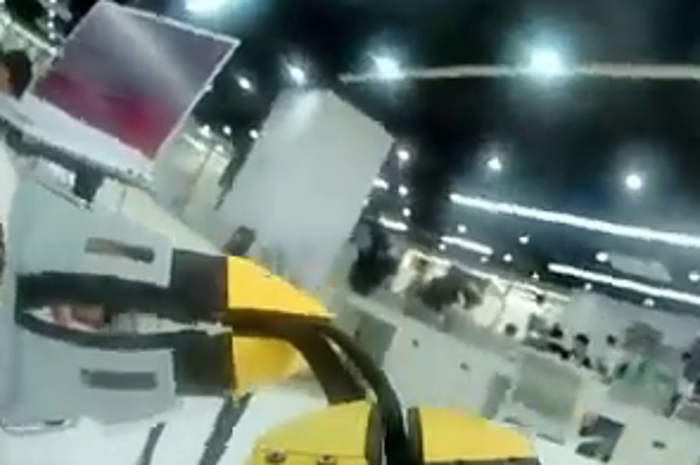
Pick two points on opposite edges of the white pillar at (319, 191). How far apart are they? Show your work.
Real size ≈ 120.1 cm
Edges: (250, 153), (358, 213)
Size in pixels = sqrt((358 - 250)^2 + (213 - 153)^2) = 124 px
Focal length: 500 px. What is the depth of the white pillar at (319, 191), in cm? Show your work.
Distance from the camera = focal length * real size / size in pixels = 500 * 120.1 / 124 = 484.3 cm
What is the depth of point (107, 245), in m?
0.153
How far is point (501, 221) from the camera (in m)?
5.263
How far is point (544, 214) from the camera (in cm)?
518.1
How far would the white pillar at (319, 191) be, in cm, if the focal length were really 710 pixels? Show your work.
Distance from the camera = focal length * real size / size in pixels = 710 * 120.1 / 124 = 687.7 cm
